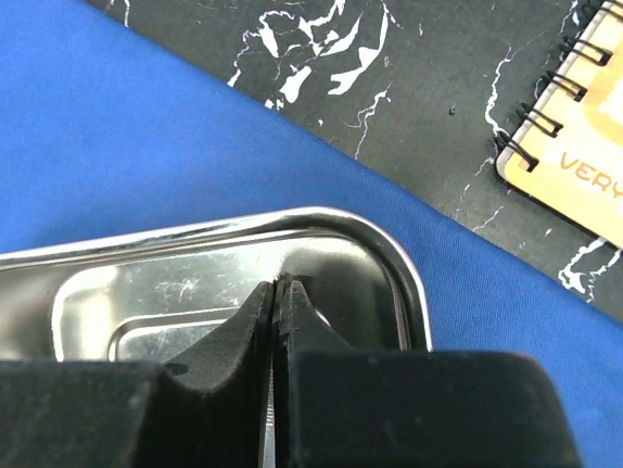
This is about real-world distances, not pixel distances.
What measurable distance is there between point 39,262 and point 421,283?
0.414 feet

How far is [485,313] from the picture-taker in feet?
0.481

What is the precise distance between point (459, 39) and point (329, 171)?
6.5 cm

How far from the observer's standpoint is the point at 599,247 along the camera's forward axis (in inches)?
5.80

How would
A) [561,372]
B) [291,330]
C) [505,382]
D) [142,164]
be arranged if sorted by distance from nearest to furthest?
[505,382], [291,330], [561,372], [142,164]

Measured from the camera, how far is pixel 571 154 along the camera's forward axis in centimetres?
13.6

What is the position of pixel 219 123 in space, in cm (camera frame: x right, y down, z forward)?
(-3.4, -4.1, 16.0)

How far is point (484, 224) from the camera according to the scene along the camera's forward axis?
0.153 meters

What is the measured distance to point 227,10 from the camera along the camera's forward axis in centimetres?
16.5

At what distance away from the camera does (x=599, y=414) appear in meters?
0.141

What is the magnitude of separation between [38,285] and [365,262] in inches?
4.89

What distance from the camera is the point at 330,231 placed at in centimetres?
14.1

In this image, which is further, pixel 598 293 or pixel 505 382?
pixel 598 293

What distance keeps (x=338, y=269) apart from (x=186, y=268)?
2.28 inches

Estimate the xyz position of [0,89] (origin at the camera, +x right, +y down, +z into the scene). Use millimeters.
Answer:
(-131, -61, 175)

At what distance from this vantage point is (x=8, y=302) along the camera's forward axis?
0.149 metres

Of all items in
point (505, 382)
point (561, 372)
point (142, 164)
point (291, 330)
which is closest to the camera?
point (505, 382)

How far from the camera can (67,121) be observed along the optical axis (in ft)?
0.560

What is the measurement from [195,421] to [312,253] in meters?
0.106

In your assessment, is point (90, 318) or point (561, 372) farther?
point (90, 318)

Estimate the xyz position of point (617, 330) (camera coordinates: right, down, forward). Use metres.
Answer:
(0.099, 0.031, 0.139)

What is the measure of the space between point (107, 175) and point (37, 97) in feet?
0.150

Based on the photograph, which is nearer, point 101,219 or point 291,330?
point 291,330
